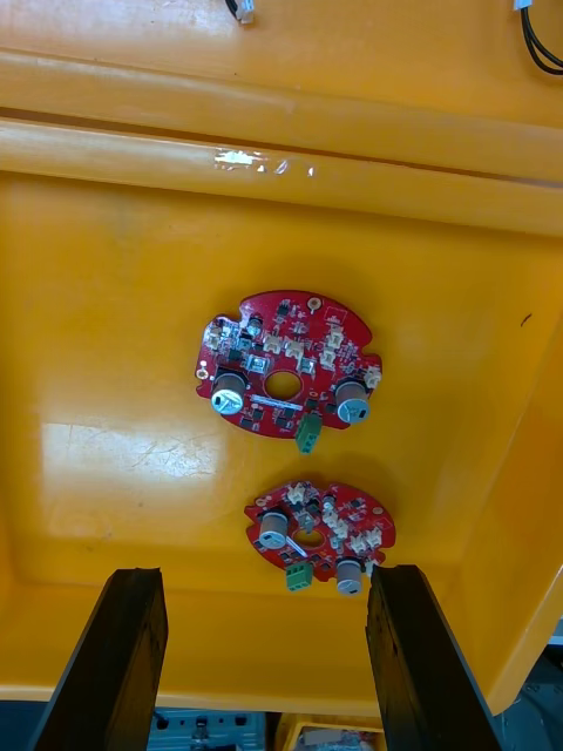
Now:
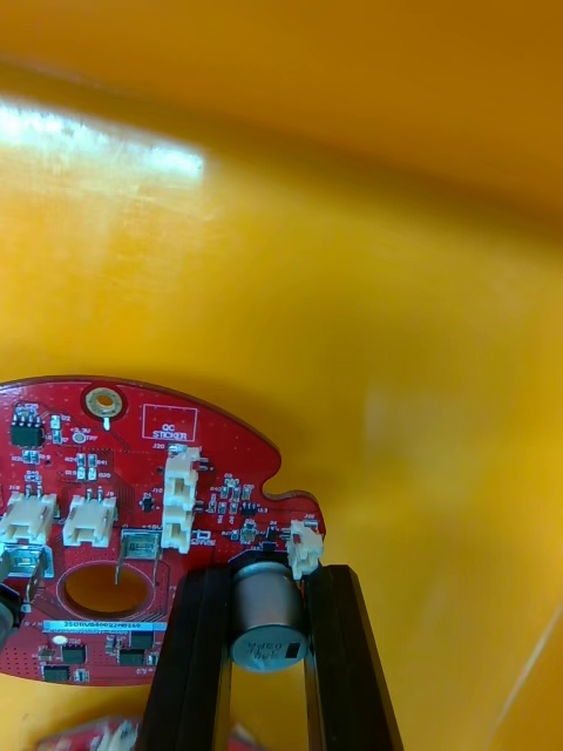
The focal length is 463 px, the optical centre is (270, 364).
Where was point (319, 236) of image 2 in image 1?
[377, 247]
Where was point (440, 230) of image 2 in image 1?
[432, 237]
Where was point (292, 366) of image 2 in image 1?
[368, 305]
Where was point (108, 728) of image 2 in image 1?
[289, 486]
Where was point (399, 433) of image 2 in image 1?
[421, 332]
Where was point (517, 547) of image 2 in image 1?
[488, 387]
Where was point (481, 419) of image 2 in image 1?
[461, 322]
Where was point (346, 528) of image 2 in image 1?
[398, 382]
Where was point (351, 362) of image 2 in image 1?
[395, 301]
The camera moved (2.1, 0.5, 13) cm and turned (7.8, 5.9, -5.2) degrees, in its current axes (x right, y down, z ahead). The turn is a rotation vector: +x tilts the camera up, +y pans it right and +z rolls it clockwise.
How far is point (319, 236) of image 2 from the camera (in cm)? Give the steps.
Match in image 1: (377, 247)
Lens distortion: small
Without the rotation = (377, 247) rotated by (-7.8, -5.9, 5.2) degrees = (333, 321)
Parallax in y = 321 - 236 = 85 px
Pixels from centre = 321 - 364 = -43 px
Depth = (focal length * move down - pixels from centre * move ahead) / parallax = (463 * 0.5 - (-43) * 13) / 85 = (231.5 - (-559)) / 85 = 790.5 / 85 = 9.3 cm
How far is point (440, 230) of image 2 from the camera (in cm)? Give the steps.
Match in image 1: (432, 237)
Lens distortion: small
Without the rotation = (432, 237) rotated by (-7.8, -5.9, 5.2) degrees = (384, 318)
Parallax in y = 318 - 230 = 88 px
Pixels from centre = 318 - 364 = -46 px
Depth = (focal length * move down - pixels from centre * move ahead) / parallax = (463 * 0.5 - (-46) * 13) / 88 = (231.5 - (-598)) / 88 = 829.5 / 88 = 9.4 cm
